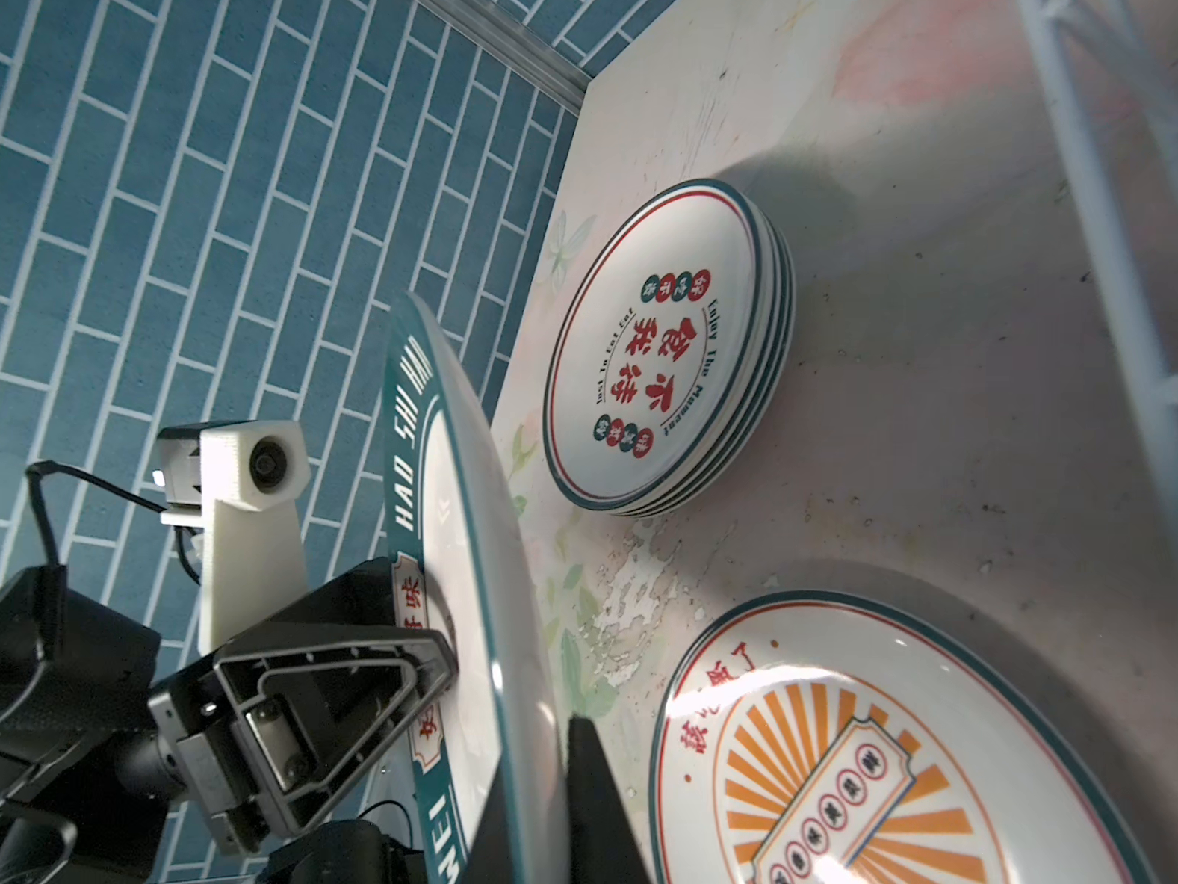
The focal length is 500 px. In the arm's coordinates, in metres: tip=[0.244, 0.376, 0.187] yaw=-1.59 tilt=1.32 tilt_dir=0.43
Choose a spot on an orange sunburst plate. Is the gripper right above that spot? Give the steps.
Orange sunburst plate: at (902, 764)
Where the gripper would land: (962, 774)
Offset right in the image ~ -0.019 m
Offset up in the image ~ 0.004 m
Image right, in the arm's axes = (cos(yaw), sin(yaw)) = (cos(-1.59), sin(-1.59)) = (-0.019, -1.000)
Image up, in the arm's axes = (-sin(yaw), cos(yaw)) = (1.000, -0.019)
Move = offset right * image right + offset up * image up = -0.019 * (-0.019, -1.000) + 0.004 * (1.000, -0.019) = (0.004, 0.019) m
Goal = tip + move = (0.244, 0.376) + (0.004, 0.019) = (0.248, 0.395) m
Distance to move = sqrt(0.004**2 + 0.019**2) = 0.019 m
Lined up (within 0.02 m)? 0.019 < 0.02, so yes
